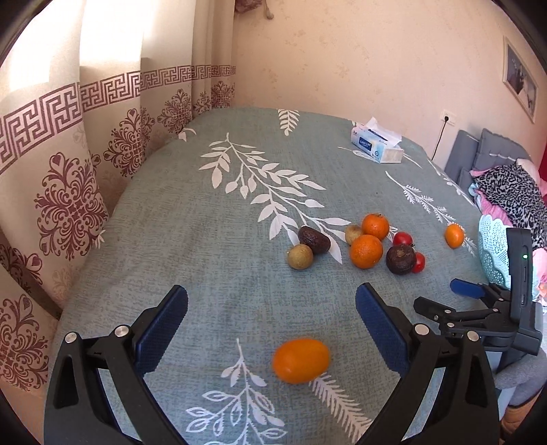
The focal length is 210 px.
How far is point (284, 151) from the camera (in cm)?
41.0
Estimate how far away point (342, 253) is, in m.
0.242
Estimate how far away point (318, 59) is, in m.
0.897
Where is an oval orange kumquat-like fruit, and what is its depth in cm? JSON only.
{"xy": [301, 359], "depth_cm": 12.6}
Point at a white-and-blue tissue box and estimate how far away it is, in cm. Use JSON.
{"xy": [376, 149], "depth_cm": 43.8}
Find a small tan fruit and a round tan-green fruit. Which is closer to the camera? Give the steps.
Small tan fruit: pixel (353, 233), depth ≈ 24.1 cm
Round tan-green fruit: pixel (300, 257), depth ≈ 20.4 cm
Depths: 20.4 < 24.1
Closer: round tan-green fruit
